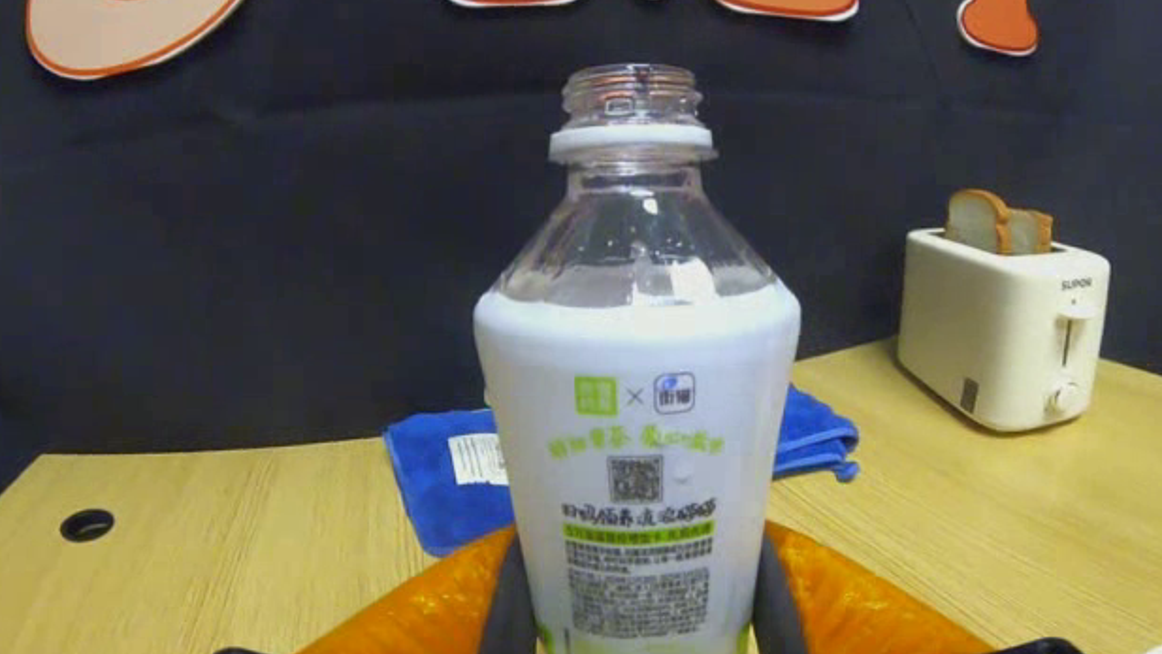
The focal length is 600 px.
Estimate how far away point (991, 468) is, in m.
0.404
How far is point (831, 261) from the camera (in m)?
0.596
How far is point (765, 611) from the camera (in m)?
0.107
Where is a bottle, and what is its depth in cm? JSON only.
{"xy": [639, 319], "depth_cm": 9.2}
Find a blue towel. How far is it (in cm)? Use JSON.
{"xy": [447, 464], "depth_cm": 41.8}
